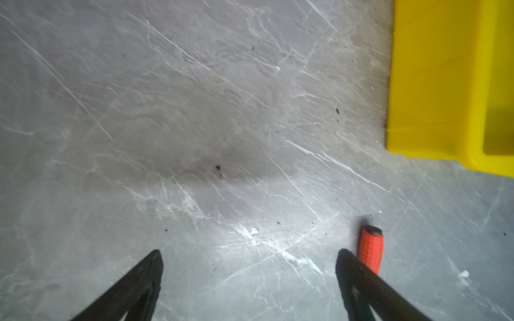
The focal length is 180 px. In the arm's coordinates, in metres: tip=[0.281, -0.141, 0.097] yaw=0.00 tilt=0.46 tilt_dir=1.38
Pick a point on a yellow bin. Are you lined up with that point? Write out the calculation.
Yellow bin: pixel (450, 117)
Going straight down, the gripper lands at: (243, 211)
Offset right in the image ≈ 0.148 m
Offset up in the image ≈ 0.077 m
Image right, in the arm's axes = (cos(yaw), sin(yaw)) = (cos(0.00), sin(0.00)) = (1.000, 0.000)
Image up, in the arm's axes = (-sin(yaw), cos(yaw)) = (0.000, 1.000)
Move = offset right × image right + offset up × image up = 0.148 × (1.000, 0.000) + 0.077 × (0.000, 1.000) = (0.148, 0.077) m
New position = tip + move = (0.281, -0.141) + (0.148, 0.077) = (0.429, -0.064) m
Distance to move = √(0.148² + 0.077²) = 0.167 m
Lined up (within 0.02 m)? 0.167 ≥ 0.02, so no
